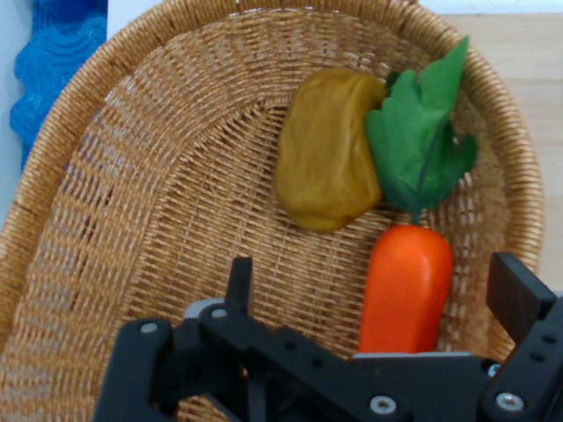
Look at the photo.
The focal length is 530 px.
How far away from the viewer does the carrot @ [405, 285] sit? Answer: 10.3 in
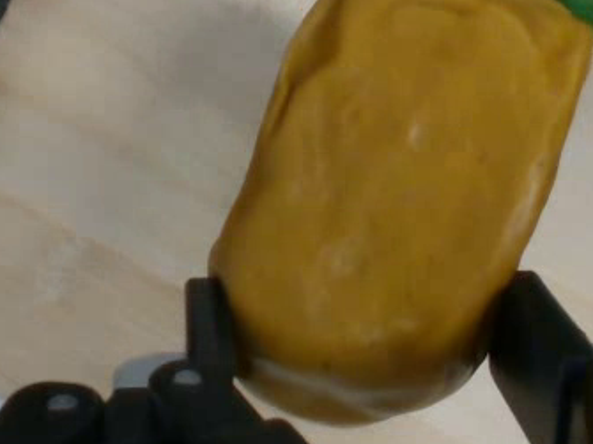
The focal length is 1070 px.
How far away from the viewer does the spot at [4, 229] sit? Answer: 10.6 in
